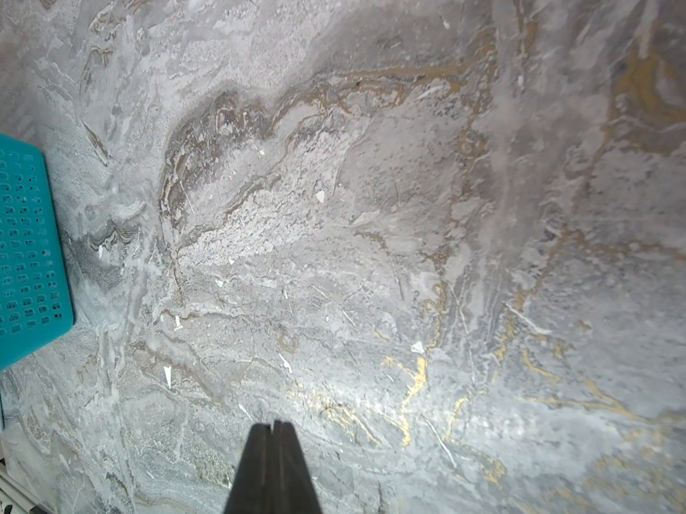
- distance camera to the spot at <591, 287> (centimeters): 14
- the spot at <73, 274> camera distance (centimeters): 31
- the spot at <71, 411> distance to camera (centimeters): 35
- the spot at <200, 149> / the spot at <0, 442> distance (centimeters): 78
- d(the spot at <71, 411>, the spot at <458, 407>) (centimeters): 45
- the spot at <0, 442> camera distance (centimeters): 53
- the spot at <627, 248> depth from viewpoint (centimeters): 14
